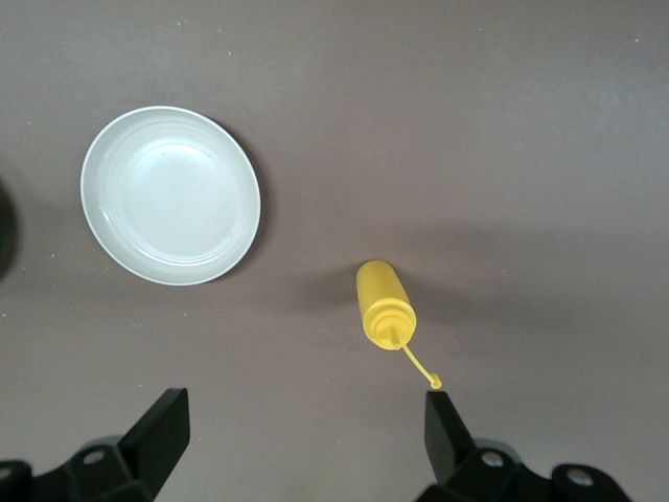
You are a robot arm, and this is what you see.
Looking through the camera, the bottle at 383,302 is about 0.357 m away.
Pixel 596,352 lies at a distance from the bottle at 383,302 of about 0.347 m.
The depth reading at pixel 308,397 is 0.538 m.
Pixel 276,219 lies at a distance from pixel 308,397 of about 0.244 m.
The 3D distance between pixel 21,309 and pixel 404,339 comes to 0.485 m.
